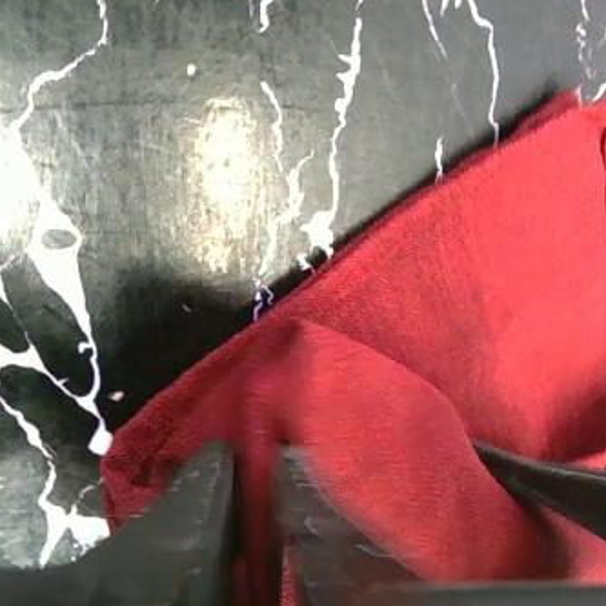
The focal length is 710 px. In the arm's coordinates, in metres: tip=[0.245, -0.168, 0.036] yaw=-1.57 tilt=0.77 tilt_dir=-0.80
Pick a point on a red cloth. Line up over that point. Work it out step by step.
Red cloth: at (475, 319)
Spot straight below the gripper: (186, 412)
Offset right in the image ≈ 0.095 m
Offset up in the image ≈ 0.010 m
Image right, in the arm's axes = (cos(yaw), sin(yaw)) = (cos(-1.57), sin(-1.57)) = (0.001, -1.000)
Image up, in the arm's axes = (-sin(yaw), cos(yaw)) = (1.000, 0.001)
Move = offset right * image right + offset up * image up = 0.095 * (0.001, -1.000) + 0.010 * (1.000, 0.001) = (0.010, -0.095) m
Target = tip + move = (0.245, -0.168) + (0.010, -0.095) = (0.255, -0.263) m
Length of the move = sqrt(0.010^2 + (-0.095)^2) = 0.096 m
Already lined up (within 0.02 m)? 0.096 >= 0.02, so no
